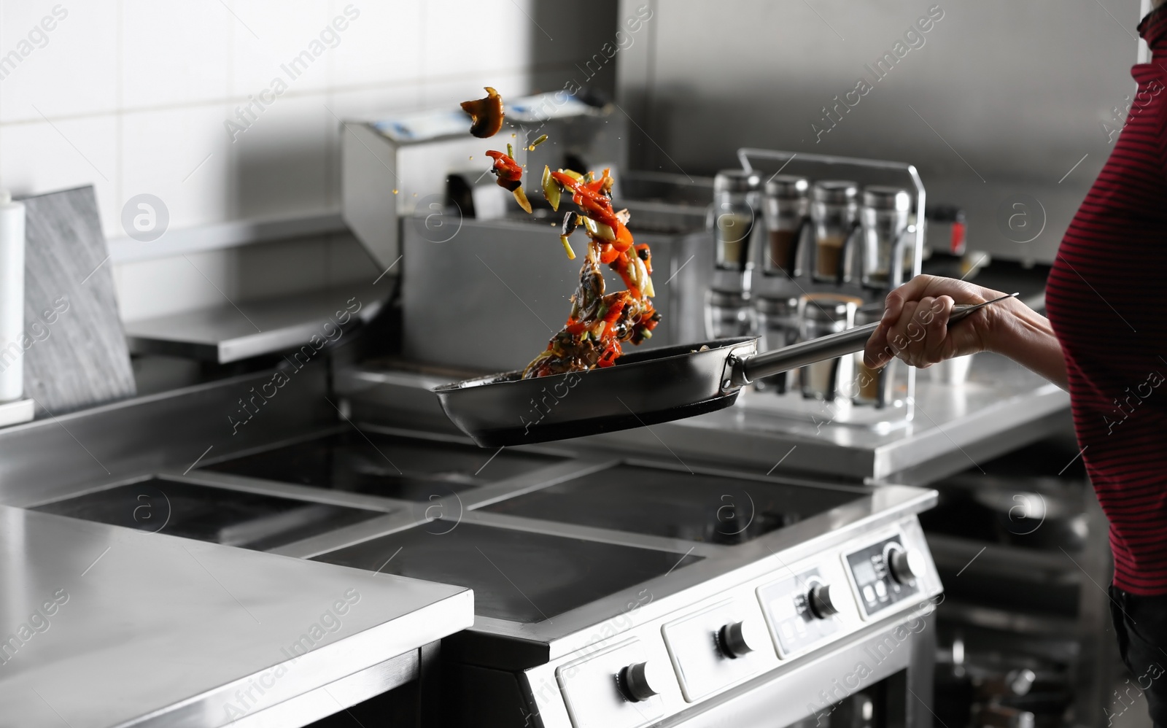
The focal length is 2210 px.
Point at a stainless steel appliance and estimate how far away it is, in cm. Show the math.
Position in the image: (448, 147)
Opposite edges: (341, 189), (623, 117)
Size in pixels = √((623 − 341)² + (189 − 117)²) = 291 px
Real size ≈ 29.5 cm
Distance = focal length × real size ÷ size in pixels = 2210 × 29.5 ÷ 291 = 224.0 cm
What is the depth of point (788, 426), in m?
2.06
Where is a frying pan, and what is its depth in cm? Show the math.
Position in the image: (635, 386)
Opposite edges: (453, 419), (1003, 297)
Size in pixels = √((1003 − 453)² + (419 − 297)²) = 563 px
Real size ≈ 43.3 cm
Distance = focal length × real size ÷ size in pixels = 2210 × 43.3 ÷ 563 = 170.0 cm
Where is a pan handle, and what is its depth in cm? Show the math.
Position in the image: (818, 349)
Opposite edges: (723, 379), (1014, 295)
Size in pixels = √((1014 − 723)² + (379 − 295)²) = 303 px
Real size ≈ 22.4 cm
Distance = focal length × real size ÷ size in pixels = 2210 × 22.4 ÷ 303 = 163.4 cm
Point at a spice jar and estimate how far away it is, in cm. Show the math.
Position in the image: (824, 324)
Opposite edges: (826, 399), (828, 293)
Size in pixels = √((828 − 826)² + (399 − 293)²) = 106 px
Real size ≈ 10.0 cm
Distance = focal length × real size ÷ size in pixels = 2210 × 10.0 ÷ 106 = 208.5 cm
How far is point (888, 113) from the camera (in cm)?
241.8
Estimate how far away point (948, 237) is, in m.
2.33
